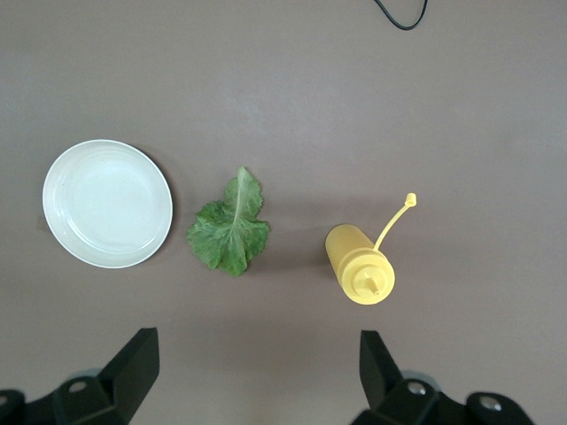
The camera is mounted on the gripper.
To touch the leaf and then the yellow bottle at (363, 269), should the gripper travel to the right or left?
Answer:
Right.
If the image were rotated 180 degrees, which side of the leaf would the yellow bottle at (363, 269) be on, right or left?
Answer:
Left.
